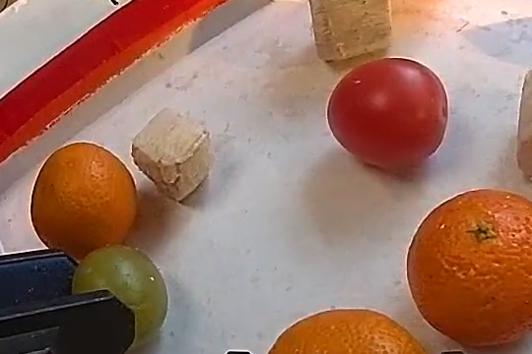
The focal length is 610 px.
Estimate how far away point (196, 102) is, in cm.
21.3
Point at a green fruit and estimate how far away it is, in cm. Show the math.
Location: (127, 287)
Opposite edges: (89, 254), (163, 326)
Size in pixels = √((163 − 89)² + (326 − 254)²) = 103 px
Real size ≈ 2.7 cm
Depth = focal length × real size ÷ size in pixels = 610 × 2.7 ÷ 103 = 16.0 cm
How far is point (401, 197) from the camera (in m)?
0.171
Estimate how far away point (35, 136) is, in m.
0.209
